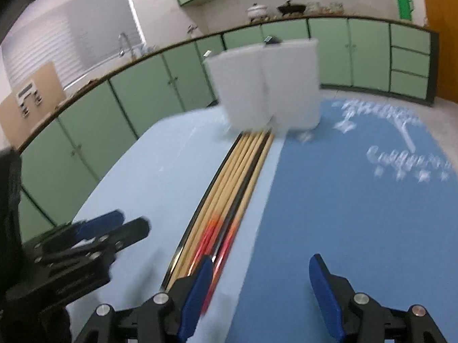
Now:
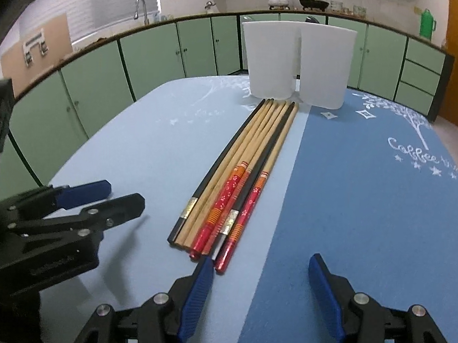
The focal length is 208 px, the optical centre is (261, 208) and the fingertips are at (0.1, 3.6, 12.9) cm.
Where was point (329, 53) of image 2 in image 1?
[293, 74]
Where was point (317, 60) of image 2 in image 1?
[283, 84]
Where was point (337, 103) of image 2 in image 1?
[314, 121]
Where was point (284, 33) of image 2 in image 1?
[248, 63]
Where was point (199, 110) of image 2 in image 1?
[184, 152]
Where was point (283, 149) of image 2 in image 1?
[258, 182]
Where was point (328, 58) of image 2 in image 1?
[293, 80]
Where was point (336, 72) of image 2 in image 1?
[306, 93]
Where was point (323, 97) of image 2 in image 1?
[298, 118]
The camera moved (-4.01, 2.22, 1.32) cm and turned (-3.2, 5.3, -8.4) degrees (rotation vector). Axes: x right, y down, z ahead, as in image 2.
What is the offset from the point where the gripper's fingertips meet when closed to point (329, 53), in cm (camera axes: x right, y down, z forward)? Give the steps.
Match in image 1: (293, 74)
Lens distortion: too large to triangulate
Estimated depth ~ 19.3 cm
Right of the camera ~ 8.5 cm
Down from the camera ~ -19.2 cm
From the fingertips = (right, down, depth) - fingertips = (8.5, -19.2, 19.3) - (0.1, 3.6, 12.9) = (8.4, -22.8, 6.4) cm
Between the fingers? no
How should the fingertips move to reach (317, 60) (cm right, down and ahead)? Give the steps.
Match in image 1: (283, 84)
Lens distortion: too large to triangulate
Estimated depth ~ 20.7 cm
Right of the camera ~ 7.2 cm
Down from the camera ~ -18.9 cm
From the fingertips = (right, down, depth) - fingertips = (7.2, -18.9, 20.7) - (0.1, 3.6, 12.9) = (7.1, -22.5, 7.8) cm
Between the fingers? no
